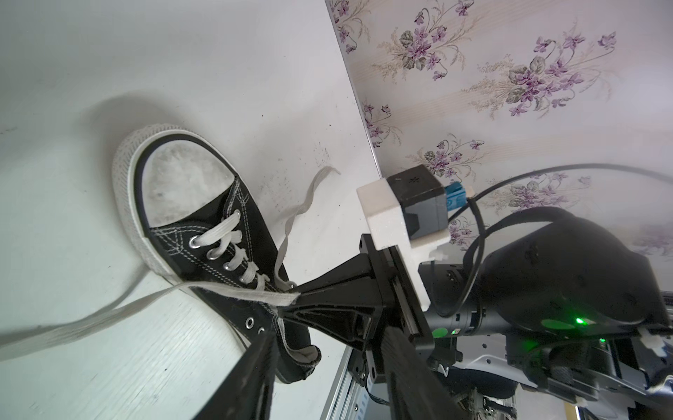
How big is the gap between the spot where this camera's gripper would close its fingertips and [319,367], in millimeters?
284

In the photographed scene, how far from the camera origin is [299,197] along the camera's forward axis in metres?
0.304

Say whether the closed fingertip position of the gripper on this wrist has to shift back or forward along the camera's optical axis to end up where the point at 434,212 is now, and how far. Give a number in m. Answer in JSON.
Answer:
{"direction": "forward", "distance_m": 0.038}

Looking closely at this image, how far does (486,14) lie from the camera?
15.07 inches

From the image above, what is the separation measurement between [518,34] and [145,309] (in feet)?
1.930

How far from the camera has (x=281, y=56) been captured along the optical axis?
0.286 meters

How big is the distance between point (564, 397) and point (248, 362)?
0.258 metres

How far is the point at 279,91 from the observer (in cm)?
28.2

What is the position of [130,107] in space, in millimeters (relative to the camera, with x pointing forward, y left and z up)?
(163, 140, 65)

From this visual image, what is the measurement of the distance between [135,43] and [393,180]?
0.658 feet

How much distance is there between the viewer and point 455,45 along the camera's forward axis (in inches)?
16.60

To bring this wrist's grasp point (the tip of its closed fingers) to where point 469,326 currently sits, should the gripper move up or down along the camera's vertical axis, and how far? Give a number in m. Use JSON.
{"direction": "down", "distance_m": 0.039}

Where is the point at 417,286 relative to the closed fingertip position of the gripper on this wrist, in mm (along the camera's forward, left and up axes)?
(64, -58, 0)

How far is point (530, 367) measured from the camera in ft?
0.650

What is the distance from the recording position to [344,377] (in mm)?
382

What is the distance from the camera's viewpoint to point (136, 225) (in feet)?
0.472

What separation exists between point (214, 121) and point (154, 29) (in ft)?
0.228

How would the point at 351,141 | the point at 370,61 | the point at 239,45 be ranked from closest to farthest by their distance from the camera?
the point at 239,45 → the point at 351,141 → the point at 370,61

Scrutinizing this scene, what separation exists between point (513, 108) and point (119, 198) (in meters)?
0.582

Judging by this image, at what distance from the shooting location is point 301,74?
316mm

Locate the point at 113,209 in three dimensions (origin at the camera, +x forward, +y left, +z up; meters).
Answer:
(0.155, 0.144, -0.002)

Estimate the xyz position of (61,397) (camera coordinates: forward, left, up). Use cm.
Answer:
(13.4, 15.5, -10.2)

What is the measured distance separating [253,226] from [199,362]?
0.374ft

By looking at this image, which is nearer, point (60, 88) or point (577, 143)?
point (60, 88)

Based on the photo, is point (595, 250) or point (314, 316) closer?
point (595, 250)

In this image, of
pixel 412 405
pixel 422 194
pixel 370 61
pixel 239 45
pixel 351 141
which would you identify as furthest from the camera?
pixel 370 61
